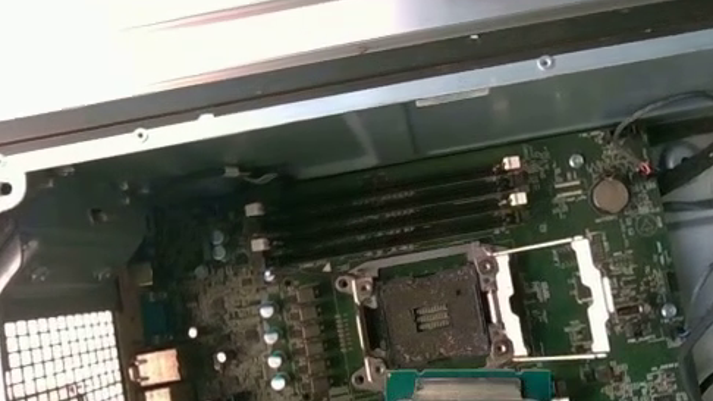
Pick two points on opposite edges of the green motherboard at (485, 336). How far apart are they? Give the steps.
Physical span ≈ 28.1 cm
Endpoints: (191, 371), (679, 313)
Apparent span = sqrt((679 - 191)^2 + (371 - 313)^2) = 491 px
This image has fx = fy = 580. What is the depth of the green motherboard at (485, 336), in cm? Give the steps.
Depth = focal length * physical span / apparent span = 580 * 28.1 / 491 = 33.2 cm
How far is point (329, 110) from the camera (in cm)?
19.6
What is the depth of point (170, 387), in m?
0.31
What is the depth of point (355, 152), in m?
0.31
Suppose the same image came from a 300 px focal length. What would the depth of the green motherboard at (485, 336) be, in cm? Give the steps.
Depth = focal length * physical span / apparent span = 300 * 28.1 / 491 = 17.2 cm
